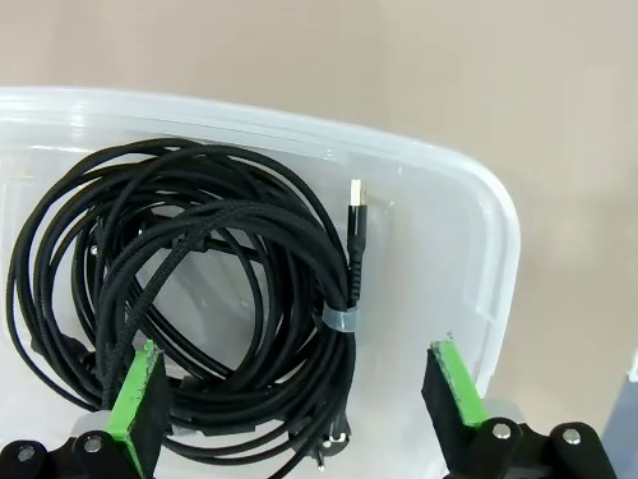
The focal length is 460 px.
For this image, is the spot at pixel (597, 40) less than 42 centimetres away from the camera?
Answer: Yes
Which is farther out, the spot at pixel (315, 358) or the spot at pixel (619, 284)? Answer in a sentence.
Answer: Of the spot at pixel (315, 358) and the spot at pixel (619, 284), the more remote from the camera is the spot at pixel (619, 284).
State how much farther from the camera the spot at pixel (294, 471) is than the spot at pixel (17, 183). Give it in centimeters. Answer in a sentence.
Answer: The spot at pixel (294, 471) is farther from the camera than the spot at pixel (17, 183) by 6.1 centimetres.
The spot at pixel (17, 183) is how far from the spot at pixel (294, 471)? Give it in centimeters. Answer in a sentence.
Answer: The real-world distance between the spot at pixel (294, 471) and the spot at pixel (17, 183) is approximately 28.7 centimetres.
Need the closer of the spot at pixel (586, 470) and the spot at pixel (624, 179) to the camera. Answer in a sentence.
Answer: Weighing the spot at pixel (586, 470) against the spot at pixel (624, 179) for camera distance, the nearer is the spot at pixel (586, 470).
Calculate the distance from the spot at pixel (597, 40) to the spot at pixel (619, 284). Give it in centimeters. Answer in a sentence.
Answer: Measured point to point, the spot at pixel (597, 40) and the spot at pixel (619, 284) are 18.6 centimetres apart.
